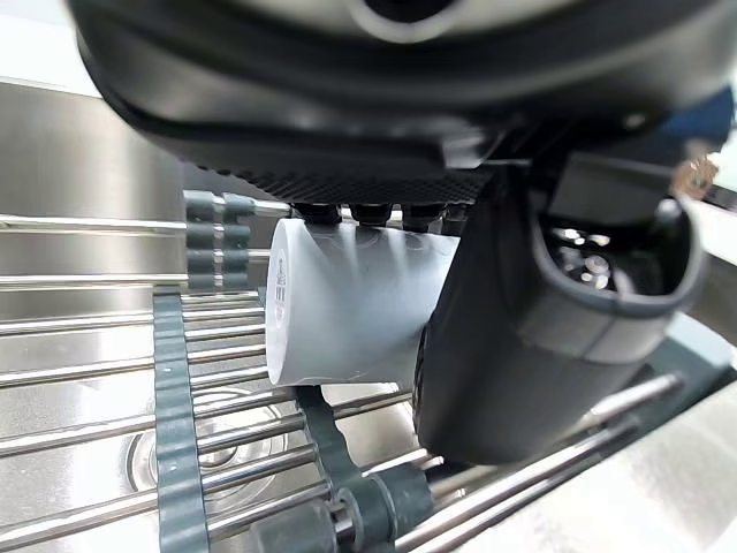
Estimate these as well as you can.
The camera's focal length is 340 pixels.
Who's farther from the camera here, the point at column 329, row 239 or the point at column 405, row 55?
point at column 329, row 239
how far the point at column 67, row 120 from the point at column 356, row 287
Report lengths in millimeters. Digits only.
274
Let me know whether the point at column 67, row 120 is farther from the camera than 180mm. True or false?
True.
If you measured from the camera, would the point at column 356, row 287 or the point at column 515, row 422 be closer?
point at column 515, row 422
If I'm looking through this camera, how far away is the point at column 306, row 256 (millimeters)? Digits only.
101
In the actual world, the point at column 306, row 256 is how far from the point at column 329, row 239 (millimeters)? Digits only.
10
Tell me how far into the scene the point at column 169, row 486 sits, measured from the camera. Report lengths in millimeters. Digits only.
80
